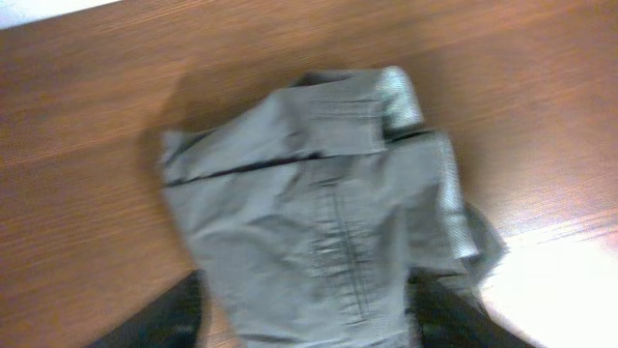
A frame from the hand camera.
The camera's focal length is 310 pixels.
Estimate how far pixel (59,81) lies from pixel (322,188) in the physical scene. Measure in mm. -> Around 304mm
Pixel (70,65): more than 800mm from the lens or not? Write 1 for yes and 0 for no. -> 0
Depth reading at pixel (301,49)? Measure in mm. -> Around 352mm
